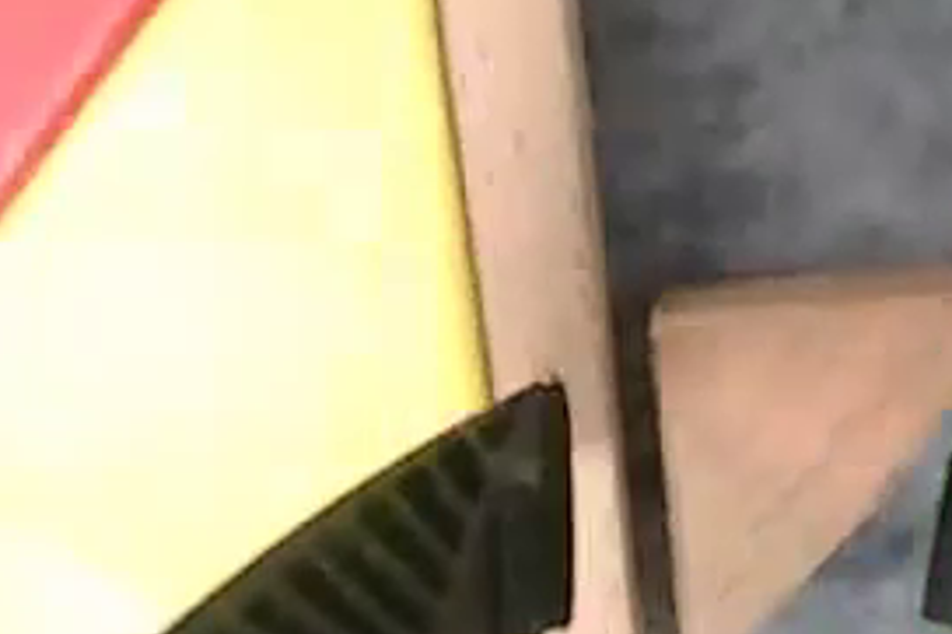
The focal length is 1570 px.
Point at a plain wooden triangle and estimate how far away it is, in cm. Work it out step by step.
Pixel: (796, 387)
Edge pixels: (695, 291), (891, 481)
Apparent size = √((891 - 695)² + (481 - 291)²) = 273 px
True size ≈ 2.2 cm
Distance = focal length × true size / apparent size = 1570 × 2.2 / 273 = 12.7 cm
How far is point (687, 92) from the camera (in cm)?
12.6
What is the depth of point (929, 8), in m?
0.12
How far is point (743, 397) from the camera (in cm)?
12.5
